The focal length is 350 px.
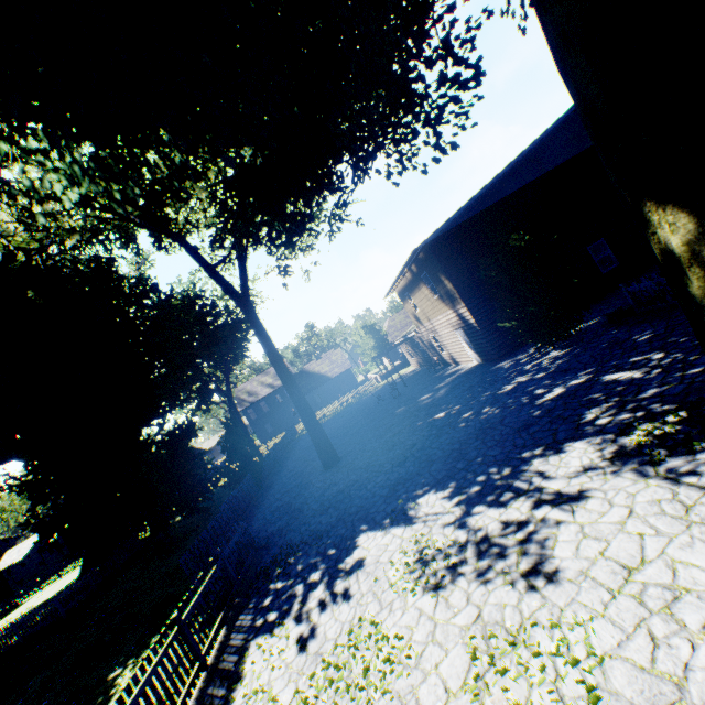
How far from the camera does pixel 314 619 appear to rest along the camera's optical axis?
259 inches

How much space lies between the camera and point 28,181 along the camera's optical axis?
700 centimetres

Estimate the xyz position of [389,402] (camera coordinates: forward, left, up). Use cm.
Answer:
(2514, -263, -357)

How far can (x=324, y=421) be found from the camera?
38.1 metres

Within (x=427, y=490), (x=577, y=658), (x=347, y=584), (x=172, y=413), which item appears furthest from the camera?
(x=172, y=413)

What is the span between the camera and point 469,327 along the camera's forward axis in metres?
18.6

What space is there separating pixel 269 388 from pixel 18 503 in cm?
6723

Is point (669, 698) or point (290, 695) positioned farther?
point (290, 695)

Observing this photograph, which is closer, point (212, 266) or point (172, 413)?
point (212, 266)

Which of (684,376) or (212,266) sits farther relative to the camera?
(212,266)

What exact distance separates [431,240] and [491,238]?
313 cm

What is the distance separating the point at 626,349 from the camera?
33.0 feet

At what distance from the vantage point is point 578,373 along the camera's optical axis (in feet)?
34.0

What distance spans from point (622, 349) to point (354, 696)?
10635mm

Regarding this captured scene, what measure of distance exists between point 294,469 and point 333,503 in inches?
409

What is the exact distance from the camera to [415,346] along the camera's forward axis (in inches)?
1238

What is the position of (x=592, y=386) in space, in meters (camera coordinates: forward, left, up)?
(9.12, -6.20, -0.87)

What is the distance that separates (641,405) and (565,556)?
4.05 meters

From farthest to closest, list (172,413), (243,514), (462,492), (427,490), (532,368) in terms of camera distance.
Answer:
(172,413)
(243,514)
(532,368)
(427,490)
(462,492)

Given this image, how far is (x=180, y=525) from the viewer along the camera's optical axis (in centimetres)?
2856

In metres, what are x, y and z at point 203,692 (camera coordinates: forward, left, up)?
(6.41, 2.71, -6.18)

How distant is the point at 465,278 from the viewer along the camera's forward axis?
58.4 ft

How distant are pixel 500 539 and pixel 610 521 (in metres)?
1.63
